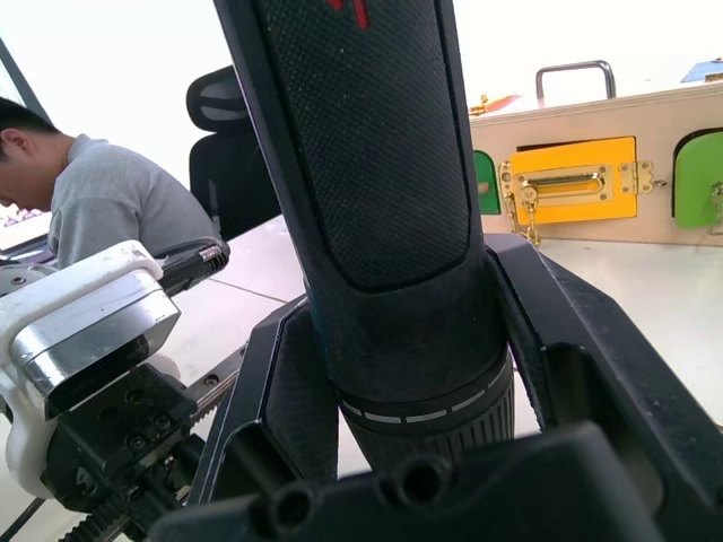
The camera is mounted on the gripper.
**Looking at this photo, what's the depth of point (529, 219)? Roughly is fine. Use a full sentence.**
From the look of it, point (529, 219) is 44 centimetres from the camera.

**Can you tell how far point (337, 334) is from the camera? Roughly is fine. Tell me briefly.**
In camera coordinates, point (337, 334) has a depth of 7 centimetres.

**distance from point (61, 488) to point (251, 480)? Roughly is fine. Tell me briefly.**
Going straight from point (61, 488) to point (251, 480) covers 13 centimetres.

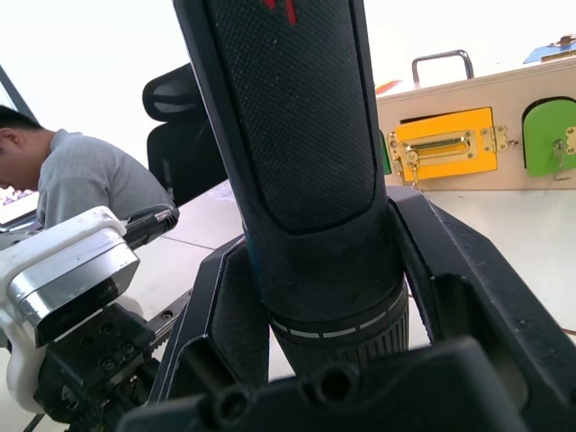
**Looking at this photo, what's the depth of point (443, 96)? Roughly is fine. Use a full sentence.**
From the look of it, point (443, 96) is 40 centimetres from the camera.

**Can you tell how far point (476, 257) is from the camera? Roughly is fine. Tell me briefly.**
In camera coordinates, point (476, 257) has a depth of 6 centimetres.

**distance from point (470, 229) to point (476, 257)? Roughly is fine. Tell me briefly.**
Going straight from point (470, 229) to point (476, 257) covers 1 centimetre.

